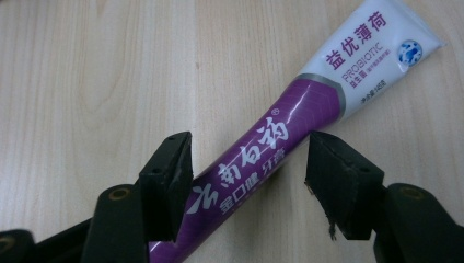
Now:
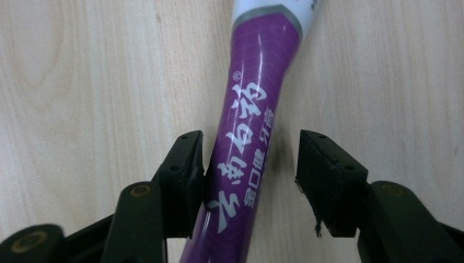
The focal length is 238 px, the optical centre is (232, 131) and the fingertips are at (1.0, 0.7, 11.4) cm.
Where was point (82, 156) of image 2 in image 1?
[117, 172]
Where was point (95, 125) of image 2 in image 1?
[132, 147]
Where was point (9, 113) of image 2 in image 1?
[67, 131]
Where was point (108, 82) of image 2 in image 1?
[150, 112]
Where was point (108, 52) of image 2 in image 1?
[154, 88]
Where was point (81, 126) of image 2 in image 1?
[121, 147]
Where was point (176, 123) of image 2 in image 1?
[201, 151]
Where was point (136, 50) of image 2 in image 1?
[176, 89]
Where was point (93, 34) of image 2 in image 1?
[144, 74]
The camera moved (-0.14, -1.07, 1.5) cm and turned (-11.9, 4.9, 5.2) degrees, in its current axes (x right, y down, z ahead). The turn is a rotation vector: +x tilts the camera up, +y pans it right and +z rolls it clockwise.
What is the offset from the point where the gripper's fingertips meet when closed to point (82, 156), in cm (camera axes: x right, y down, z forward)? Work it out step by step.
Same point in image 1: (117, 172)
Lens distortion: small
Without the rotation = (117, 172) rotated by (11.9, -4.9, -5.2) degrees = (95, 134)
Shift in y = 134 - 156 = -22 px
Pixels from centre = 134 - 131 = 3 px
Depth = (focal length * move down - pixels from centre * move ahead) / shift = (238 * (-1.07) - 3 * 1.5) / (-22) = (-254.66 - 4.5) / (-22) = -259.16 / (-22) = 11.8 cm
Right of the camera = (x - centre x) * depth / focal length = (82 - 232) * 11.8 / 238 = -7.4 cm
Down from the camera = (y - centre y) * depth / focal length = (156 - 131) * 11.8 / 238 = 1.2 cm
Offset = (right, down, depth) - fingertips = (-7.4, 1.2, 11.8) - (1.0, 0.7, 11.4) = (-8.4, 0.5, 0.4) cm
Between the fingers? no
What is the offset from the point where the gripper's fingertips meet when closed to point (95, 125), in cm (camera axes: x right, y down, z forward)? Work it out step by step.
Same point in image 1: (132, 147)
Lens distortion: small
Without the rotation = (132, 147) rotated by (11.9, -4.9, -5.2) degrees = (106, 107)
Shift in y = 107 - 125 = -18 px
Pixels from centre = 107 - 131 = -24 px
Depth = (focal length * move down - pixels from centre * move ahead) / shift = (238 * (-1.07) - (-24) * 1.5) / (-18) = (-254.66 - (-36)) / (-18) = -218.66 / (-18) = 12.1 cm
Right of the camera = (x - centre x) * depth / focal length = (95 - 232) * 12.1 / 238 = -7.0 cm
Down from the camera = (y - centre y) * depth / focal length = (125 - 131) * 12.1 / 238 = -0.3 cm
Offset = (right, down, depth) - fingertips = (-7.0, -0.3, 12.1) - (1.0, 0.7, 11.4) = (-8.0, -1.0, 0.7) cm
Between the fingers? no
